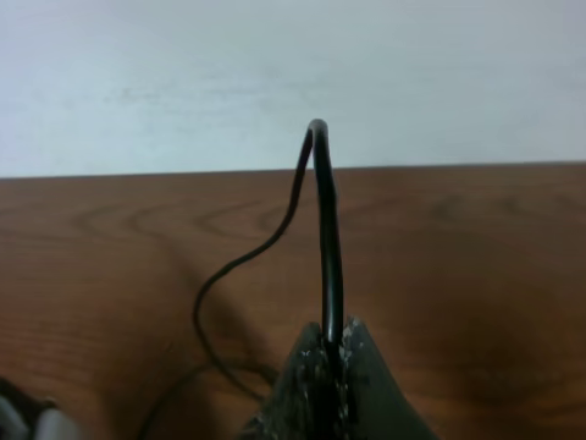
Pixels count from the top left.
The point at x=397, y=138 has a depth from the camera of fifty-five centimetres.
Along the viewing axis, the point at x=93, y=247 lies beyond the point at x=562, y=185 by nine centimetres.
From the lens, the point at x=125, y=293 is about fifty-four centimetres away.
